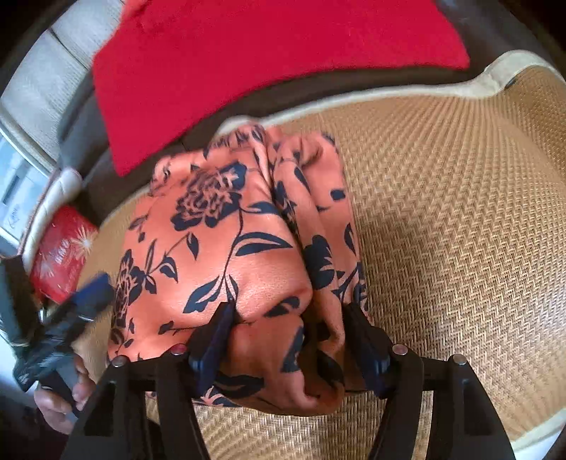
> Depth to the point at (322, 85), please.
roughly 9.9 in
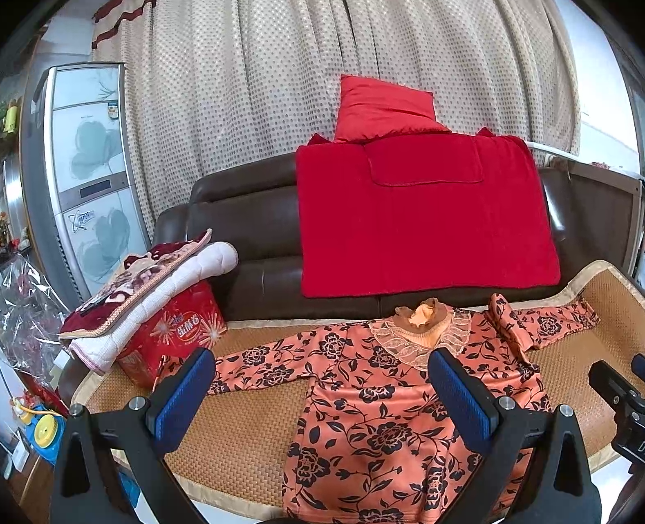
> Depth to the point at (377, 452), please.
roughly 10.9 in
